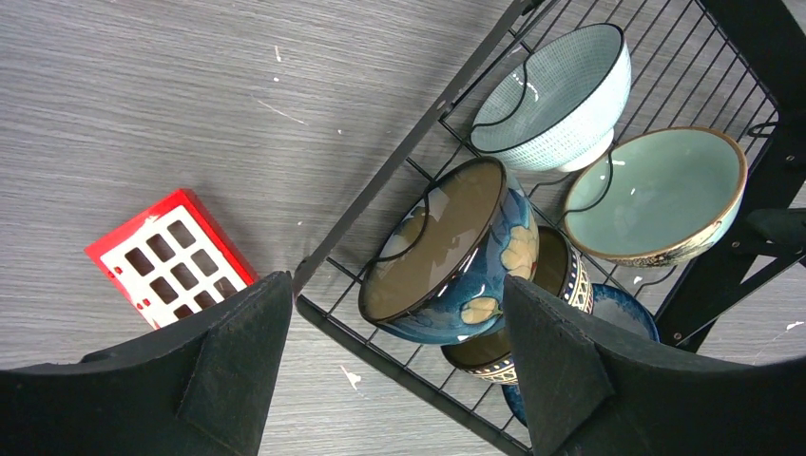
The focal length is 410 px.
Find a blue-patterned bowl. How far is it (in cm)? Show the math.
Pixel: (460, 242)
Opposite edges: (397, 335), (518, 183)
Size in the image = √((518 - 397)² + (335 - 183)²) = 194 px
Physical size ≈ 10.8 cm
Distance from the camera = focal length × physical size / size in the image = 410 × 10.8 / 194 = 22.8 cm
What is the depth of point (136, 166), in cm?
26.6
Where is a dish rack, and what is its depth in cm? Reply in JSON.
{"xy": [718, 71], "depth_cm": 39.3}
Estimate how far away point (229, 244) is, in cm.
26.9
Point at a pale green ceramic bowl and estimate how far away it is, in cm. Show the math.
Pixel: (664, 213)
Opposite edges: (618, 263), (712, 130)
Size in the image = √((712 - 618)² + (263 - 130)²) = 163 px
Physical size ≈ 11.7 cm
Distance from the camera = focal length × physical size / size in the image = 410 × 11.7 / 163 = 29.4 cm
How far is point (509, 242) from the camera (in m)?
0.212
